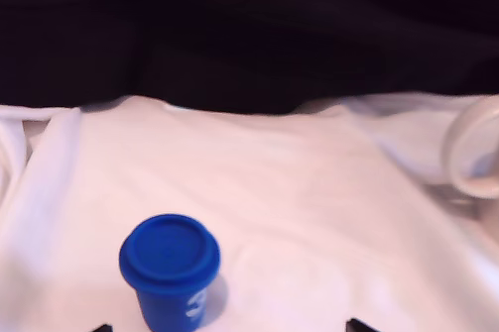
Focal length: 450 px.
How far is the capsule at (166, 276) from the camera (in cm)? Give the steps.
True size ≈ 2.9 cm
Edge pixels: (136, 292), (219, 251)
Apparent size = √((219 − 136)² + (292 − 251)²) = 93 px
Depth = focal length × true size ÷ apparent size = 450 × 2.9 ÷ 93 = 14.0 cm
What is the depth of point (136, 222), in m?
0.218
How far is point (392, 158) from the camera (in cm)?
25.8
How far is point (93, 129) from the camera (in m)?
0.275
